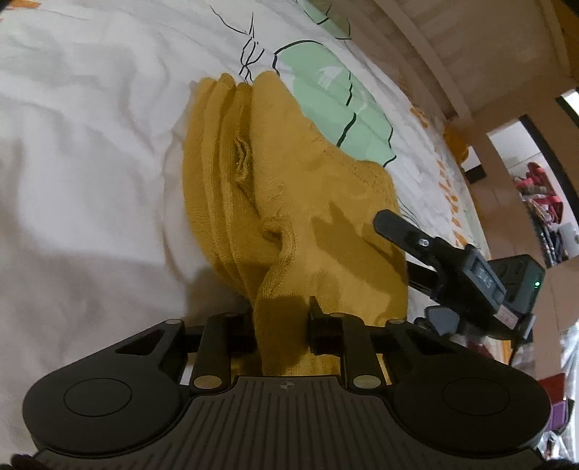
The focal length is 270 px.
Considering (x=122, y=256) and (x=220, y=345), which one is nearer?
(x=220, y=345)

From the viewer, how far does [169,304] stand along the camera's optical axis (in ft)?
0.372

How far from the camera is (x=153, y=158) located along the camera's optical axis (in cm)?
13.1

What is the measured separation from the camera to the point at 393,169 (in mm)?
368

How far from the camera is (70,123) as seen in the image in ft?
0.312

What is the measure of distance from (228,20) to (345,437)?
37.1 cm

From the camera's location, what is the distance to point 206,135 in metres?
0.147

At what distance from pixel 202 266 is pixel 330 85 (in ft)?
1.050

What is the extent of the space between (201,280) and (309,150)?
117 mm

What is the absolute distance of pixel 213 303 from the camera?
5.14 inches

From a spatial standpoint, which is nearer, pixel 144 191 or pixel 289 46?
pixel 144 191

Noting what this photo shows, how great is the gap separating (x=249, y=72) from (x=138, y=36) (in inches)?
4.74

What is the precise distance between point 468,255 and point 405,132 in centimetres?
45.6

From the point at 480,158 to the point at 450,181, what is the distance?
0.504 meters

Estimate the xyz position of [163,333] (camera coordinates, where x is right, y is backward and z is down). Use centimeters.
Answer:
(-4.3, -8.5, 3.2)

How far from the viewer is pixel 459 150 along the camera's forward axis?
0.990m

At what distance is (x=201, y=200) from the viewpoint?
0.446 feet

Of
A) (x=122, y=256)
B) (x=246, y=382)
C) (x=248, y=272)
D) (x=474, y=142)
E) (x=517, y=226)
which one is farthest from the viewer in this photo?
(x=474, y=142)

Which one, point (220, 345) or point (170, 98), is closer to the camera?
point (220, 345)

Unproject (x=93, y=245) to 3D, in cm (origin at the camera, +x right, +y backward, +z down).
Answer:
(-8.3, -9.5, 0.1)

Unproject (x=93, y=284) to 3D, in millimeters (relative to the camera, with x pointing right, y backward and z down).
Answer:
(-80, -91, 17)

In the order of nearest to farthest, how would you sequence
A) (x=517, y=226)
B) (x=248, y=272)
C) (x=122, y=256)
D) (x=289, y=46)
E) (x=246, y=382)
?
(x=246, y=382) < (x=122, y=256) < (x=248, y=272) < (x=289, y=46) < (x=517, y=226)

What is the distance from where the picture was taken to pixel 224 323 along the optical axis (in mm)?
95
